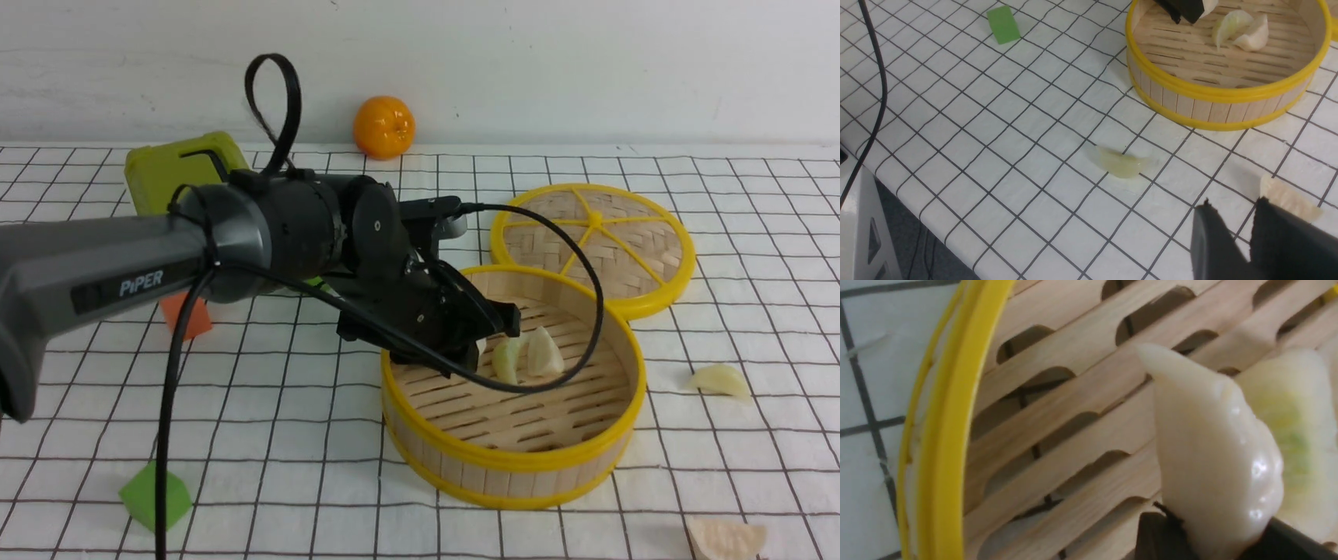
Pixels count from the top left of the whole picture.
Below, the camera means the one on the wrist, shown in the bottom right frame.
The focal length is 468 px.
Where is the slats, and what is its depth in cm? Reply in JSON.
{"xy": [1085, 447], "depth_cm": 14.2}
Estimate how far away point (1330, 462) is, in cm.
14.7
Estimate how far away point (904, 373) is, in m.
0.15
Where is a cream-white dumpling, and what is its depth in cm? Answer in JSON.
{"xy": [1209, 461], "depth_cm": 10.2}
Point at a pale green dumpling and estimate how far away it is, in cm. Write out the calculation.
Location: (1304, 445)
Edges: (1276, 357), (1328, 533)
Size in pixels = √((1328 − 1276)² + (533 − 357)²) = 184 px
Real size ≈ 5.7 cm
Distance from the camera = focal length × real size / size in pixels = 468 × 5.7 / 184 = 14.5 cm
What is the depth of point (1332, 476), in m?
0.15
